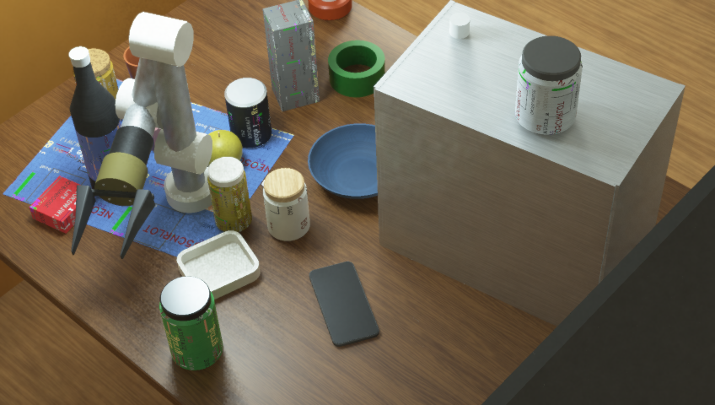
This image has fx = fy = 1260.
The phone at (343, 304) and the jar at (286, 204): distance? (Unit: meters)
About 0.19 meters

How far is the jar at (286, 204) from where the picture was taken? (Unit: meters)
About 2.04 meters

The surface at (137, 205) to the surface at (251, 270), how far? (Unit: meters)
About 0.23 meters

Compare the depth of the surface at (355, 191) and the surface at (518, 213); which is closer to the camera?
The surface at (518, 213)

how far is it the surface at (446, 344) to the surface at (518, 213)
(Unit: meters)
About 0.26 meters

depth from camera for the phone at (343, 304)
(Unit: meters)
About 2.01 meters

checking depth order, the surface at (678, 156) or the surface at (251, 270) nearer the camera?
The surface at (251, 270)

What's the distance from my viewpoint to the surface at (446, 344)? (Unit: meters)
About 1.96 meters

